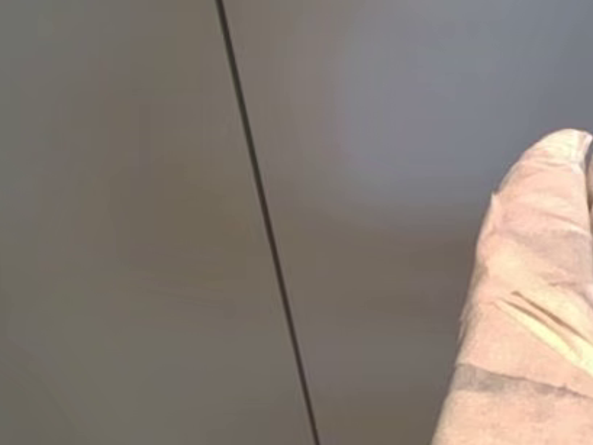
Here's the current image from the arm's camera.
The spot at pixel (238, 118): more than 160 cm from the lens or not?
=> No.
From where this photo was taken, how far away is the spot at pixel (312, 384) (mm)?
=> 876 mm.
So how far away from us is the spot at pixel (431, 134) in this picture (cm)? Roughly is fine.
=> 68 cm.
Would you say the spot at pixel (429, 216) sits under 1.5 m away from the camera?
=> Yes.
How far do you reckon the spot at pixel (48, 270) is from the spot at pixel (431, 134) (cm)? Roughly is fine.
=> 33 cm.
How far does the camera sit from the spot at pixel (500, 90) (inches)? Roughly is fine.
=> 25 in.
